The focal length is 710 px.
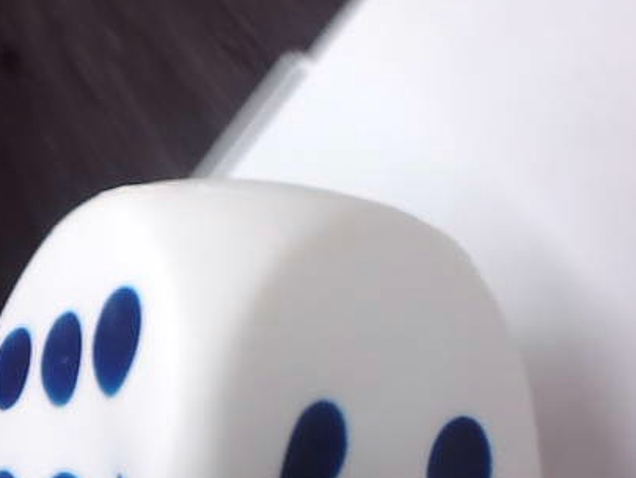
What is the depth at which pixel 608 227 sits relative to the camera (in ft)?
0.63

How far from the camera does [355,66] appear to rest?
248 mm

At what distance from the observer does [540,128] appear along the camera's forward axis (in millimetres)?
206

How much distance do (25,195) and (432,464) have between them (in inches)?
62.54

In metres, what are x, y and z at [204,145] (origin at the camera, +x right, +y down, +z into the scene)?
(-0.199, -0.165, 1.253)

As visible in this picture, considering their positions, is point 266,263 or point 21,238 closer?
point 266,263

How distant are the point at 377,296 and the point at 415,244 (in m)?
0.01

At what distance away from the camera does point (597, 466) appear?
182 mm

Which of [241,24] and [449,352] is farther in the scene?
[241,24]

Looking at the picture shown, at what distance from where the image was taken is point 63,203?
4.799 feet

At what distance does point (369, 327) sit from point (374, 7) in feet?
0.54

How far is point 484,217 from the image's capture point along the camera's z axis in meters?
0.21

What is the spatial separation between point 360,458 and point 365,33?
17.5cm

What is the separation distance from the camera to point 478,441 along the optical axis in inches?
5.07

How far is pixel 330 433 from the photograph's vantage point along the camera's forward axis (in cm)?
10.3

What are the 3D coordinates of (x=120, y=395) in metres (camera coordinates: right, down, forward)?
(-0.027, 0.022, 0.097)

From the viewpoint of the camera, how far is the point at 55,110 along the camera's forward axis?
1545 mm

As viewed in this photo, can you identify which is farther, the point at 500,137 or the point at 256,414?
the point at 500,137

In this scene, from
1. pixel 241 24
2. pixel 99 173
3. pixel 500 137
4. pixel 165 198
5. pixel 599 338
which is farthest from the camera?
pixel 99 173

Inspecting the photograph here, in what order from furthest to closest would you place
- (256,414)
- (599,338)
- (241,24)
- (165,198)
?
(241,24)
(599,338)
(165,198)
(256,414)

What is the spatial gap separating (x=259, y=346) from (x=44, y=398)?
3.7 cm

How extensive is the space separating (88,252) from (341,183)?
13.6 cm

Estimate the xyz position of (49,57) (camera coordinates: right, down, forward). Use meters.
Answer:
(-0.613, -0.414, 1.606)
